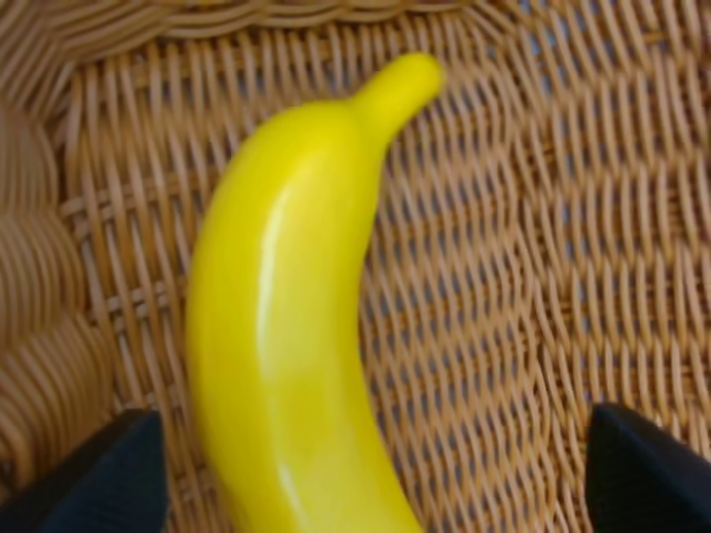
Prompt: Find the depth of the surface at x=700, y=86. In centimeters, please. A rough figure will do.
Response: 18 cm

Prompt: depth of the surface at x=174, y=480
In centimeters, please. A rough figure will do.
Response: 16 cm

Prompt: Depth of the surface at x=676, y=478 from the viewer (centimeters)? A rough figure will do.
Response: 9 cm

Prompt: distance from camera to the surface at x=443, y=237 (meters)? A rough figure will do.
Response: 0.20 m

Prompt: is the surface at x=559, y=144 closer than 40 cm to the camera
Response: yes

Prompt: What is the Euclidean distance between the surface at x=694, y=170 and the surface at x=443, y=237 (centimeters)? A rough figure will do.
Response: 7 cm

